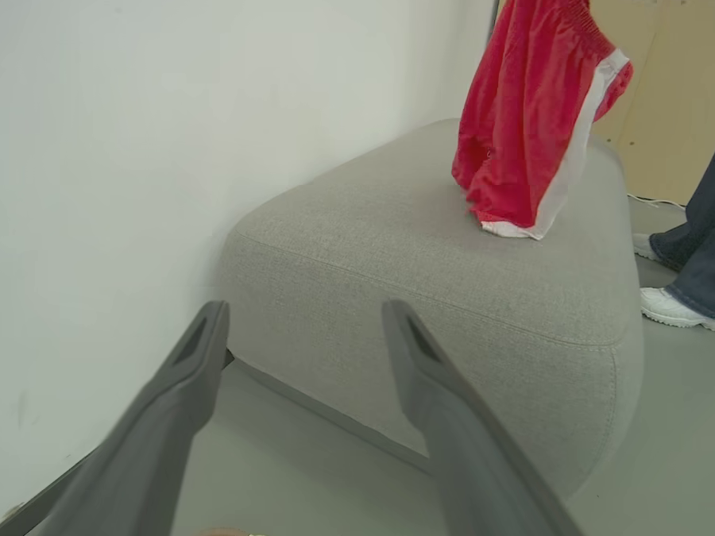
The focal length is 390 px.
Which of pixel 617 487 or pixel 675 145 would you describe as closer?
pixel 617 487

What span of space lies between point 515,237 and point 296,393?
39.3 cm

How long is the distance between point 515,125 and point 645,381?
60.6 cm

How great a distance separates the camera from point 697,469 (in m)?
0.622

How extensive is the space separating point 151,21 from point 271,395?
0.579m

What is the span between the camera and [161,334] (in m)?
0.559

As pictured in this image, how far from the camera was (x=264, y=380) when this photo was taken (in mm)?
668

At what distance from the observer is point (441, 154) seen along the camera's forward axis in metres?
0.803

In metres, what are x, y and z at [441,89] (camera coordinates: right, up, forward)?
(0.262, 0.556, 1.217)

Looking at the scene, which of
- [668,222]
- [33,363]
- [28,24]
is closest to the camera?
[28,24]

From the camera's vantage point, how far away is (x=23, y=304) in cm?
36.8

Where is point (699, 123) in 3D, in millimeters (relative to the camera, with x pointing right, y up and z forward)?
(1252, 530, 1474)

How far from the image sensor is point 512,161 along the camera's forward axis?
48.2 centimetres

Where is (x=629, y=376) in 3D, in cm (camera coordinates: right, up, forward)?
(26.2, -10.5, 39.7)

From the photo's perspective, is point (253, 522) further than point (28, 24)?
Yes

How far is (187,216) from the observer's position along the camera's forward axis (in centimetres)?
53.0

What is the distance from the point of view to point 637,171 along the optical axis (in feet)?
5.354

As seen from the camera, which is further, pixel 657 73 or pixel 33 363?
pixel 657 73

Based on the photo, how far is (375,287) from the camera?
452 millimetres

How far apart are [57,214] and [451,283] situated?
0.427m

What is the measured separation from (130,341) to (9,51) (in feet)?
1.211

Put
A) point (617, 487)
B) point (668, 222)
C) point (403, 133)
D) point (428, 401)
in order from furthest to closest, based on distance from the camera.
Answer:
point (668, 222)
point (403, 133)
point (617, 487)
point (428, 401)

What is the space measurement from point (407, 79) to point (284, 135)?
495 millimetres
